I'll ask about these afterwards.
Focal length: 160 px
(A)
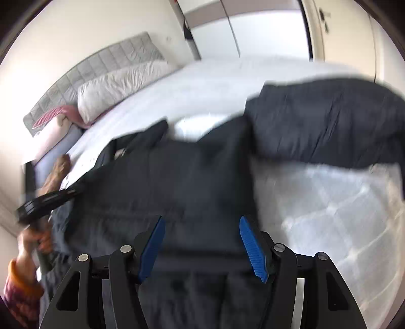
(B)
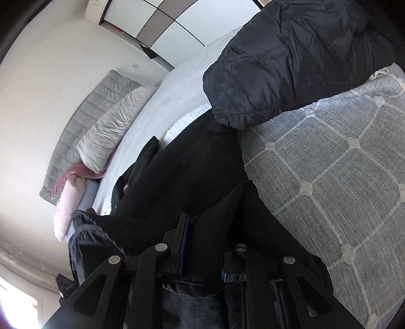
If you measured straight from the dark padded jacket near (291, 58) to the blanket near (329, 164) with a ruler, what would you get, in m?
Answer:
0.100 m
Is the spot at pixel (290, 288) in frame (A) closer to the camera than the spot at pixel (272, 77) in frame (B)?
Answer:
yes
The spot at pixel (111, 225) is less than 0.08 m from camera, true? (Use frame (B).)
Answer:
no
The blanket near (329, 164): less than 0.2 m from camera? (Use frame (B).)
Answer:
yes
